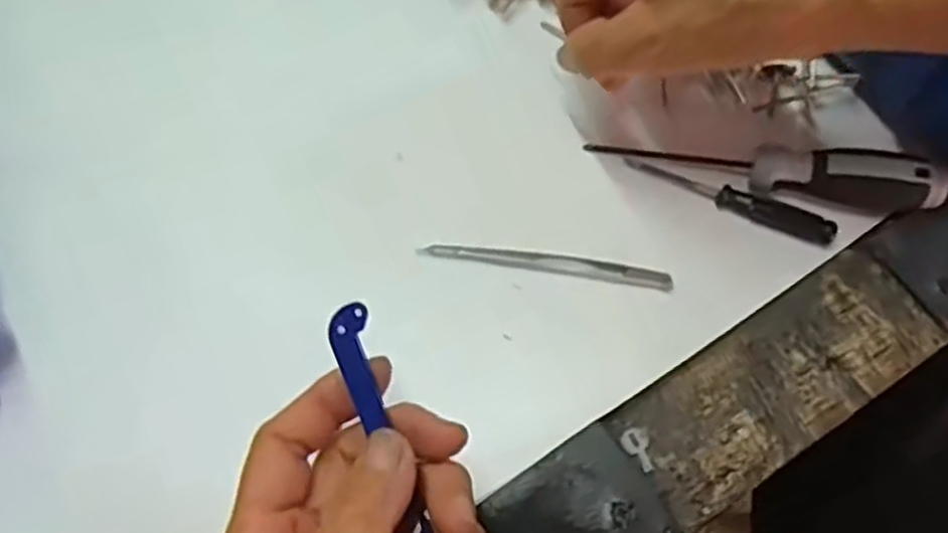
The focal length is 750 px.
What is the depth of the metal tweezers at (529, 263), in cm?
32.3
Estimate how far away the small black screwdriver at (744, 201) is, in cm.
32.9
